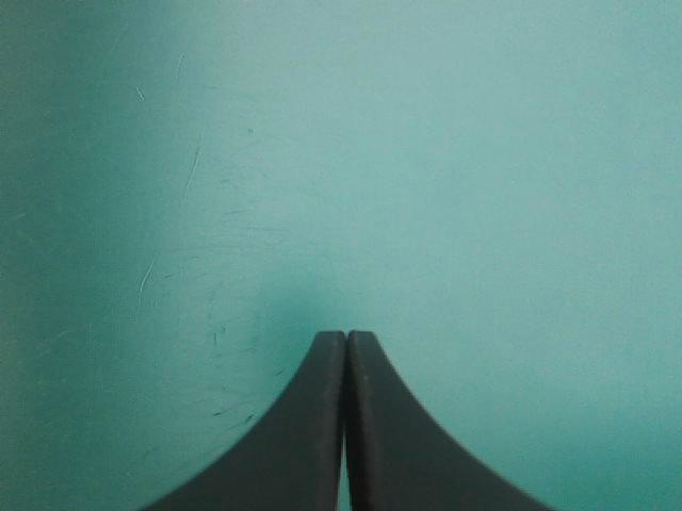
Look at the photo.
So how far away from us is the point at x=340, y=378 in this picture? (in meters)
0.096 m
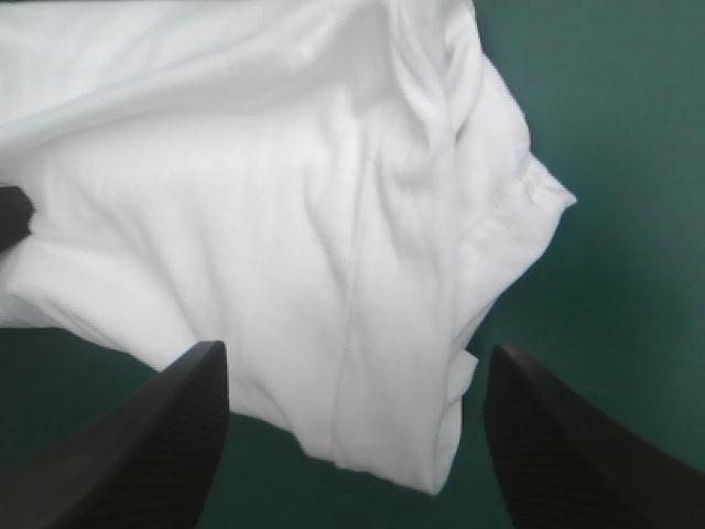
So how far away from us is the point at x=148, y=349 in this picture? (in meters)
0.227 m
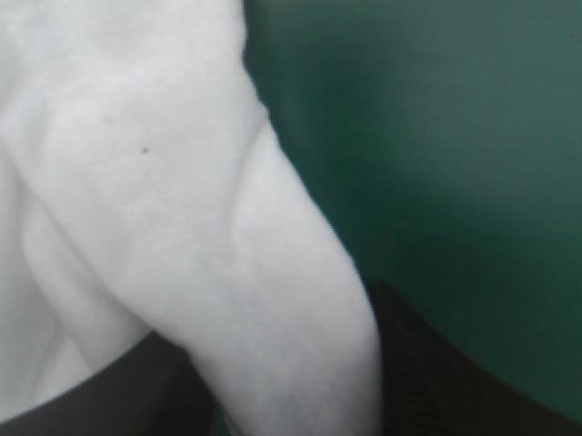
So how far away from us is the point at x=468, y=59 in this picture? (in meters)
0.099 m
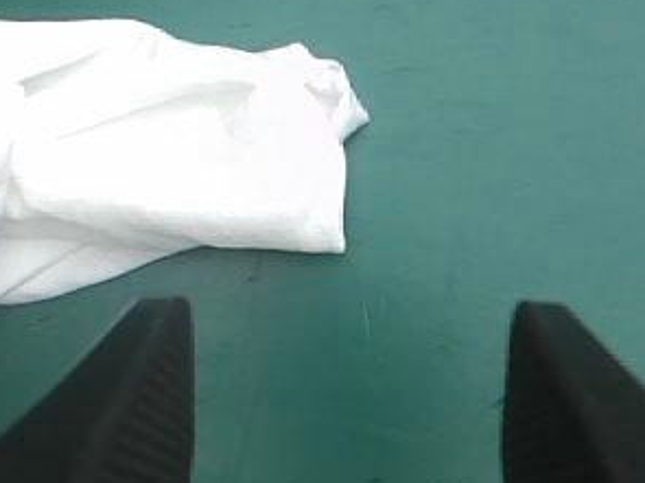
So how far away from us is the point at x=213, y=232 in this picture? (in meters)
0.319 m
